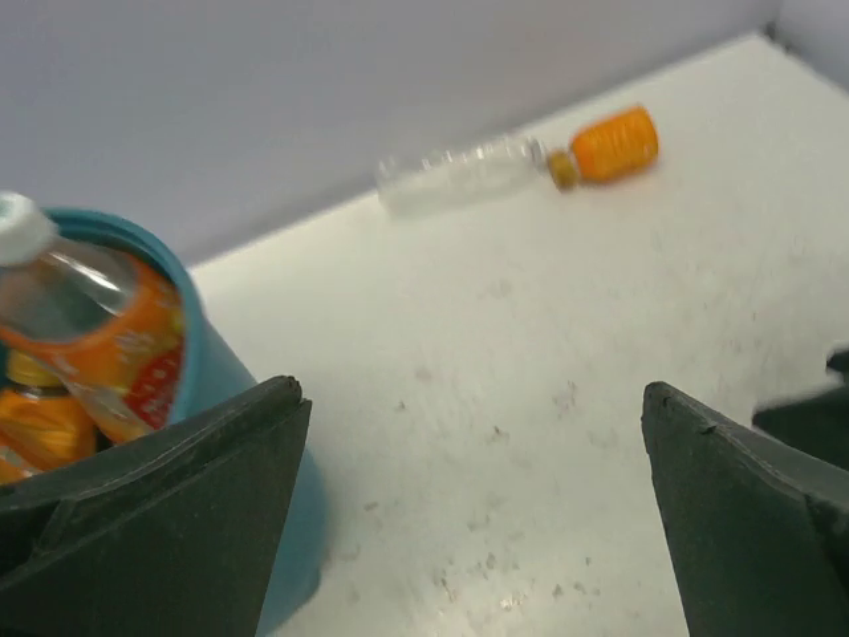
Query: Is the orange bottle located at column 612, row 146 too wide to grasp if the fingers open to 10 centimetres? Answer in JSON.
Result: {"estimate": false}
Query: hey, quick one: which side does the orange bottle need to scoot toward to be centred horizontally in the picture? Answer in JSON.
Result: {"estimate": "left"}
